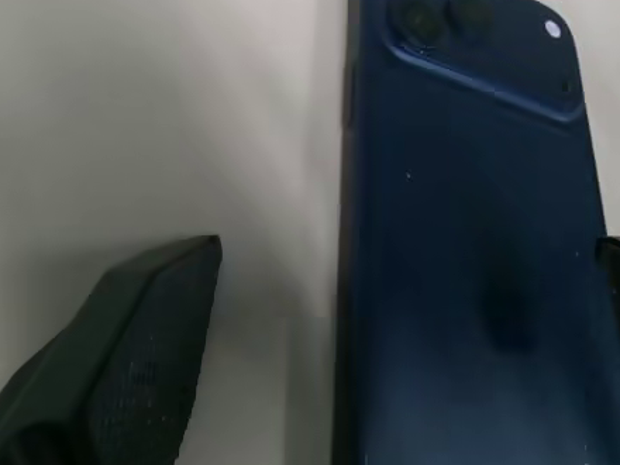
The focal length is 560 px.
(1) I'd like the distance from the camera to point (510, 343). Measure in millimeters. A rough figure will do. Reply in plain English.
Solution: 113 millimeters.
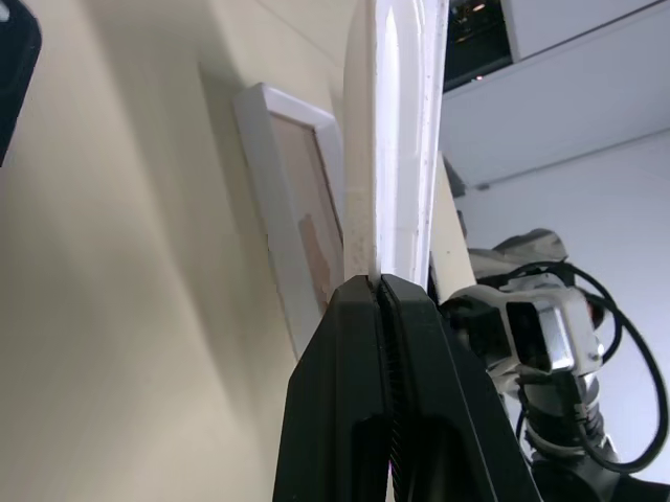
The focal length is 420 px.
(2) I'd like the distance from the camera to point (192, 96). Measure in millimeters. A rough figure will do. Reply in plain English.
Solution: 204 millimeters.
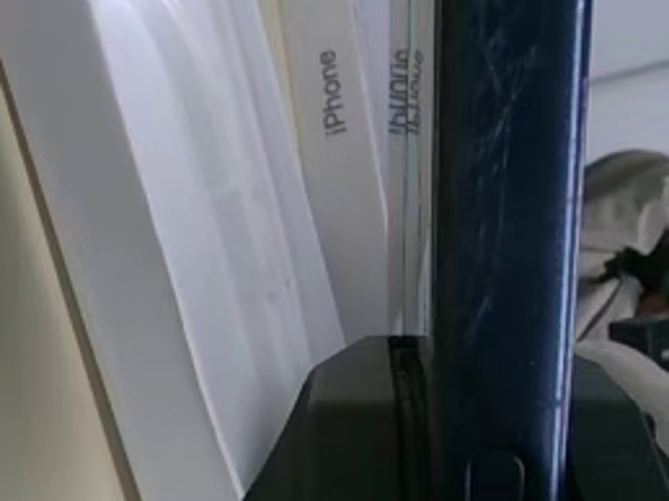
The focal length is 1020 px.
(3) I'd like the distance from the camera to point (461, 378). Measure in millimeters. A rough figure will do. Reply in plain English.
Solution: 65 millimeters.
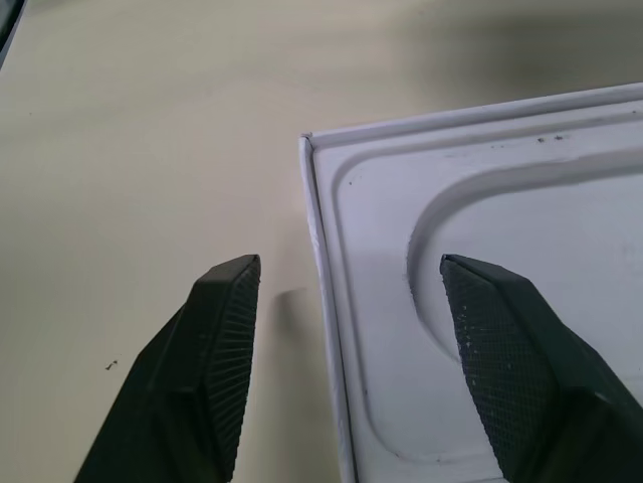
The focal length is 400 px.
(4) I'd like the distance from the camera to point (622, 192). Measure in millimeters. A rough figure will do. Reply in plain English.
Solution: 115 millimeters.
